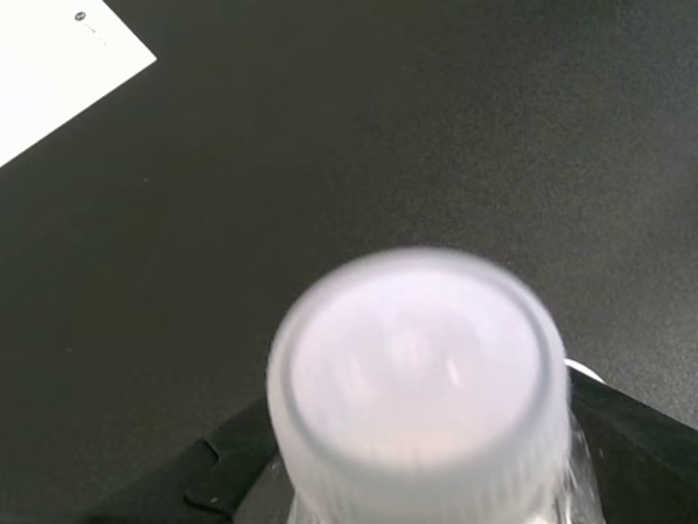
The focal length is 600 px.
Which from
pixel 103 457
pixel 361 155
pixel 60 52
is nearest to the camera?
pixel 103 457

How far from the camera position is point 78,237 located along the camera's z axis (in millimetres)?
364

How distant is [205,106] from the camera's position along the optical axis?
1.296 ft

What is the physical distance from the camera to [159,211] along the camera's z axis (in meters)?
0.365

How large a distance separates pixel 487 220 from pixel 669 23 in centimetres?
18.9

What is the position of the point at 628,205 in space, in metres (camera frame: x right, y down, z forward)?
(0.158, -0.032, 0.330)

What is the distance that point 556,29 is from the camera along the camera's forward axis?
0.388 metres

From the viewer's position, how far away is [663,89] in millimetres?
359

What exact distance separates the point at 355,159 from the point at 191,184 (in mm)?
101

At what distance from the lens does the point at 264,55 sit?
1.334 feet

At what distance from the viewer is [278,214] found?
0.354 meters

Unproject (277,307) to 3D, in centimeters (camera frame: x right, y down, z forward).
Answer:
(-3.9, 2.5, 33.0)

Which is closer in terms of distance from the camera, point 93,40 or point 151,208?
point 151,208

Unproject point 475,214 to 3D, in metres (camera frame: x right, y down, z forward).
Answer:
(0.072, -0.027, 0.339)

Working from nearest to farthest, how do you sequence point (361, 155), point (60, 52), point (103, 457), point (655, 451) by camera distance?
point (655, 451)
point (103, 457)
point (361, 155)
point (60, 52)

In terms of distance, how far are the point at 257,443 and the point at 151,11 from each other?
0.435 meters

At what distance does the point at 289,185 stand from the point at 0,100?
8.56 inches

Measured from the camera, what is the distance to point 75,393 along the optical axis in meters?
0.324

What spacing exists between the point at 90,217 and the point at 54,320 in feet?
0.216

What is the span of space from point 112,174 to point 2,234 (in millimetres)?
74

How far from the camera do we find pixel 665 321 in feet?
0.985

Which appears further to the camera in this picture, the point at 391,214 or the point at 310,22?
the point at 310,22

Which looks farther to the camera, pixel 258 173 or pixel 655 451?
pixel 258 173
